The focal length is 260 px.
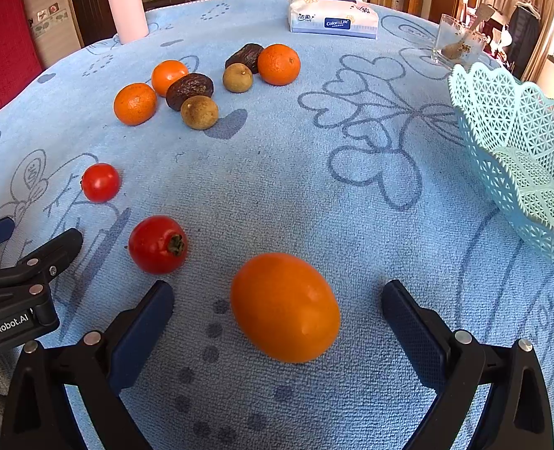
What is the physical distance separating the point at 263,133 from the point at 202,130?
0.05m

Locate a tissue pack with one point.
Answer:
[333, 18]

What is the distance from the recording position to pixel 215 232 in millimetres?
129

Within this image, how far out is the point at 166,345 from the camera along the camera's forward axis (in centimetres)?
9.6

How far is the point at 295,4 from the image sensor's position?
0.835 feet

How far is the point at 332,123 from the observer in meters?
0.17

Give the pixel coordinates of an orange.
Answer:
[285, 307]

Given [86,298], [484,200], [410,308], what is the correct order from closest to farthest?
[410,308] < [86,298] < [484,200]

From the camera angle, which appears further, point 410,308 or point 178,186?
point 178,186

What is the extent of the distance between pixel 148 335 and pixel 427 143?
20.4cm

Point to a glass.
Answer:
(455, 41)

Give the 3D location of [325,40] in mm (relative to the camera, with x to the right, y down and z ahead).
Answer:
(63, -234, 260)

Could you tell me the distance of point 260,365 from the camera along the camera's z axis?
9.4 centimetres

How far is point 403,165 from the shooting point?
149 millimetres

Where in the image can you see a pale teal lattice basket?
[528,173]

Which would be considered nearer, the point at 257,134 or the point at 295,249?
the point at 295,249

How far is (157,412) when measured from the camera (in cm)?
7.8

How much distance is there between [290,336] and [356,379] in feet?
0.14

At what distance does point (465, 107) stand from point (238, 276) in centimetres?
20.7

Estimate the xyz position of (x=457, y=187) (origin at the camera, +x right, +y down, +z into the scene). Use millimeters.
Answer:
(121, -23, 139)

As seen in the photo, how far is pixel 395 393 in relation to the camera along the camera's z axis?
83mm
